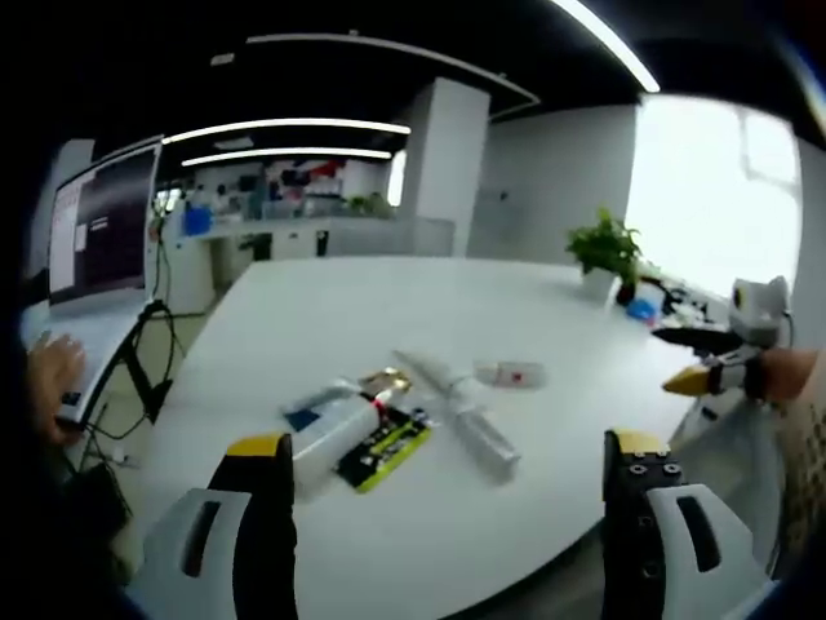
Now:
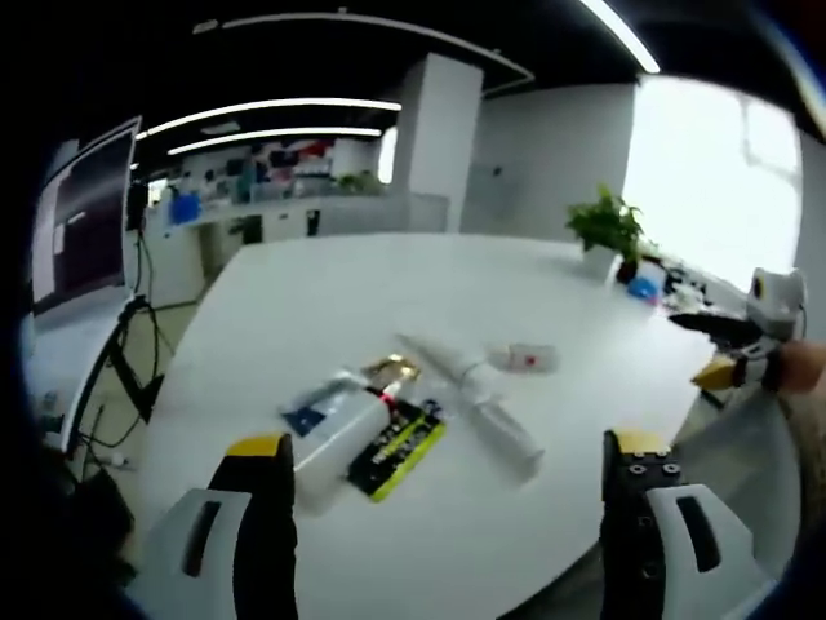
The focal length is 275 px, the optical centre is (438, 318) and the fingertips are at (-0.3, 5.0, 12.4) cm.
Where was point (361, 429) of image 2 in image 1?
[353, 429]
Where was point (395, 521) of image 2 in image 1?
[380, 513]
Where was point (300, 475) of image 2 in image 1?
[296, 469]
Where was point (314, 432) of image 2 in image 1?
[309, 427]
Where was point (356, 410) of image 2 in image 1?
[350, 412]
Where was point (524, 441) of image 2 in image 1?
[502, 447]
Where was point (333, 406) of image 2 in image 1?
[330, 409]
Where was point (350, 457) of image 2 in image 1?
[341, 454]
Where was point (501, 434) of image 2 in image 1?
[481, 441]
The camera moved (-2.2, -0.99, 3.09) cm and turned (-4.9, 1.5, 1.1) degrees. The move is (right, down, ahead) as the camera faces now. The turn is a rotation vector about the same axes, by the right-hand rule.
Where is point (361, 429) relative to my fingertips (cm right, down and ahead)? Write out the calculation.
Match in image 1: (353, 429)
Lens distortion: small
Corrected for the turn = (353, 429) rotated by (4.9, -1.5, -1.1) degrees = (350, 405)
Disparity in y = 405 - 429 = -24 px
Pixels from centre = 405 - 318 = 87 px
Depth = (focal length * move down - pixels from centre * move ahead) / disparity = (275 * (-0.99) - 87 * 3.09) / (-24) = (-272.25 - 268.83) / (-24) = -541.08 / (-24) = 22.5 cm
Right of the camera: about -6.9 cm
Down from the camera: about 9.9 cm
From the fingertips = (right, down, depth) - fingertips = (-6.9, 9.9, 22.5) - (-0.3, 5.0, 12.4) = (-6.6, 4.9, 10.1) cm
Between the fingers? no
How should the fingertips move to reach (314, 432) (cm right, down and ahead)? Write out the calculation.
Match in image 1: (309, 427)
Lens distortion: too large to triangulate
Estimated depth: about 20.9 cm
Right of the camera: about -11.0 cm
Down from the camera: about 10.0 cm
From the fingertips = (right, down, depth) - fingertips = (-11.0, 10.0, 20.9) - (-0.3, 5.0, 12.4) = (-10.7, 5.0, 8.5) cm
Between the fingers? no
